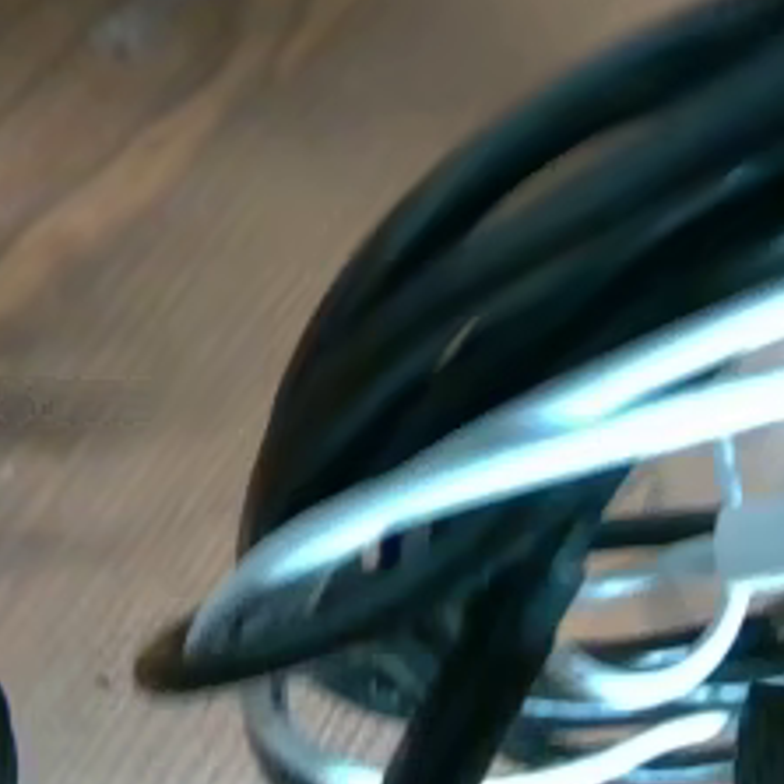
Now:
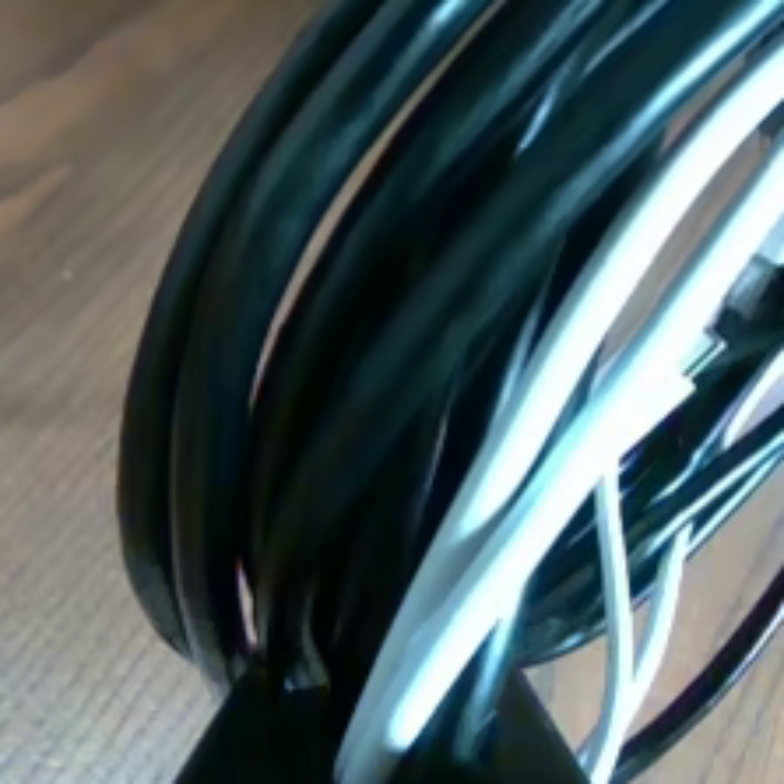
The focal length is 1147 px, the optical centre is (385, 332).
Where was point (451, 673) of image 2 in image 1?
moved
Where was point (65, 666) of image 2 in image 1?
out of view
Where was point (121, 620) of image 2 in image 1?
out of view
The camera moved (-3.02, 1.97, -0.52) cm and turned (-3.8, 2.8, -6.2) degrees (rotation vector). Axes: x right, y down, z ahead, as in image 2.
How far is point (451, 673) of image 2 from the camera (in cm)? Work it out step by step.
In image 1: it moved, so can't triangulate
Depth by eye ≈ 8.1 cm
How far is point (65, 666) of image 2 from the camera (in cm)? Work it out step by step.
In image 1: out of view, so can't triangulate
Depth by eye ≈ 25.9 cm
